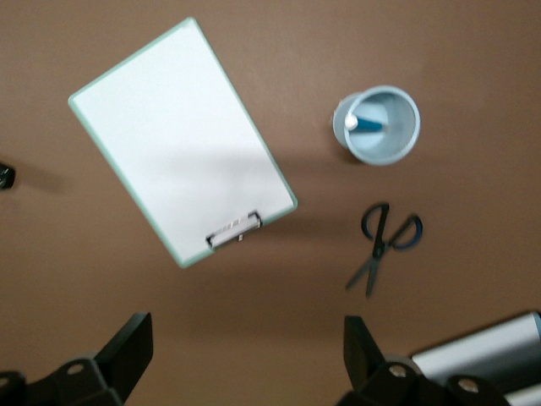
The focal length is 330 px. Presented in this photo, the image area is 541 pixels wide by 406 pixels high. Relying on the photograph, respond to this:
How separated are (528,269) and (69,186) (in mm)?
755

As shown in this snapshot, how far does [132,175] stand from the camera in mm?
505

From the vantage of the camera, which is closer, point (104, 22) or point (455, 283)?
point (104, 22)

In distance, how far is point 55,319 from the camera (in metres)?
0.578

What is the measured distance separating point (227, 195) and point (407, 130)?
0.891ft

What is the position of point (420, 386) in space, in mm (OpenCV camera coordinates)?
(46, 57, 101)

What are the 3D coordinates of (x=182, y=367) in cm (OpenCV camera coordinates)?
(-16.7, 30.1, 59.9)

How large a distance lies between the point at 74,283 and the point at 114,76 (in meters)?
0.352

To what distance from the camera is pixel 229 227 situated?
522 millimetres

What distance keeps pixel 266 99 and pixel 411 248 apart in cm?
32.7

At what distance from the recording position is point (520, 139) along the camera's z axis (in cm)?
48.0

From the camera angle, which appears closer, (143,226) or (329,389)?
(143,226)

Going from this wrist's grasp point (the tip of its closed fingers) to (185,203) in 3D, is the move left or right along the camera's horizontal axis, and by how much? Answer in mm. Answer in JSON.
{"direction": "left", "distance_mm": 126}

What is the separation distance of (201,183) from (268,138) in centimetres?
12.5

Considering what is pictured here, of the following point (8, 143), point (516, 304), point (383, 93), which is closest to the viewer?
point (383, 93)

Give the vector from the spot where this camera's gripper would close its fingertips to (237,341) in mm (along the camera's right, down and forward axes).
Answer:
(-51, 184, 418)

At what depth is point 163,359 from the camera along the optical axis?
59.5 centimetres

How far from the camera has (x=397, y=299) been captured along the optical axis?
1.815ft

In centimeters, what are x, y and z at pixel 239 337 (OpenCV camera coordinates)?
(-5.8, 23.7, 58.0)

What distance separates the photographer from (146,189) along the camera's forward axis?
51.0cm

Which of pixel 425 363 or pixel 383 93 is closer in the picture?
pixel 383 93

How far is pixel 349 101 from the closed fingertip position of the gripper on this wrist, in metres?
0.336

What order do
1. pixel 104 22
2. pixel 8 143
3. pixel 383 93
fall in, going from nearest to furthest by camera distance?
pixel 383 93, pixel 104 22, pixel 8 143

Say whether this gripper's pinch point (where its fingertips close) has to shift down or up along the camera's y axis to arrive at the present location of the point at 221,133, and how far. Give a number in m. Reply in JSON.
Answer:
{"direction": "up", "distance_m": 0.165}

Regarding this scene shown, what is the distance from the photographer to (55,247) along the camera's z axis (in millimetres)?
541

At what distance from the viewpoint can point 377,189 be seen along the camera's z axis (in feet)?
1.657

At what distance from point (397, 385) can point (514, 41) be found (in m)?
0.533
